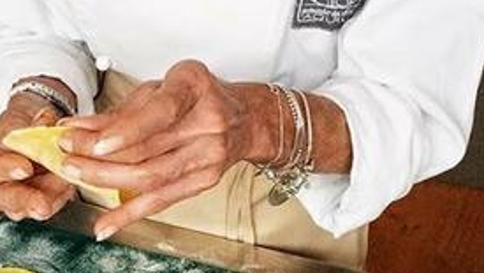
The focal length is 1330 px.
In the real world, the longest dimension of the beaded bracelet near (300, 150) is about 7.8 centimeters.
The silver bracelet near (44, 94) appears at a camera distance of 105.6 centimeters.
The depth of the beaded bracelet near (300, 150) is 92.6 centimeters.
